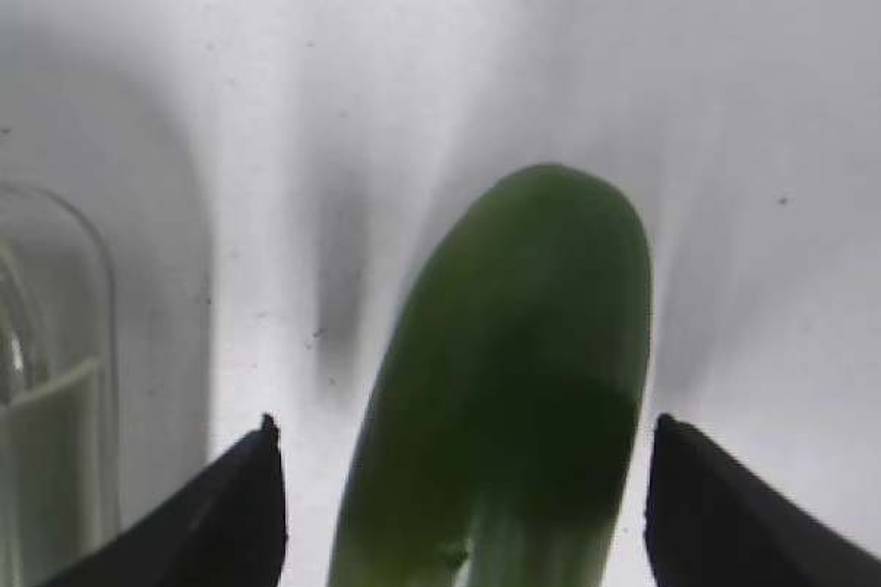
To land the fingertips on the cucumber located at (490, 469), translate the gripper 0.2 inches right, 0.2 inches up and 0.2 inches back.
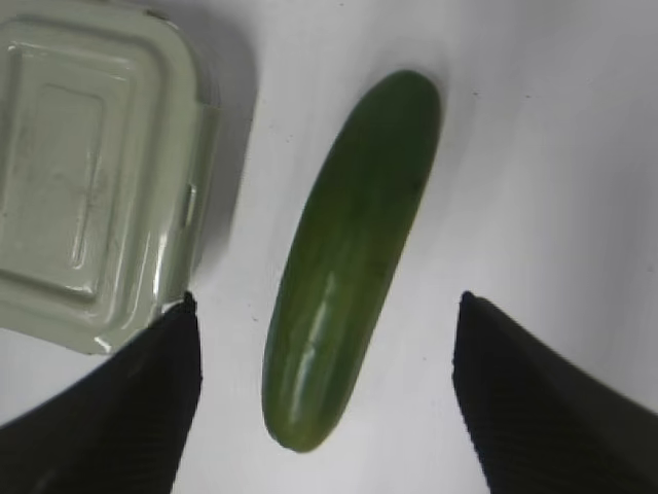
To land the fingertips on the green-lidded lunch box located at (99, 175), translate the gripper 3.8 inches left, 0.1 inches up and 4.4 inches forward.
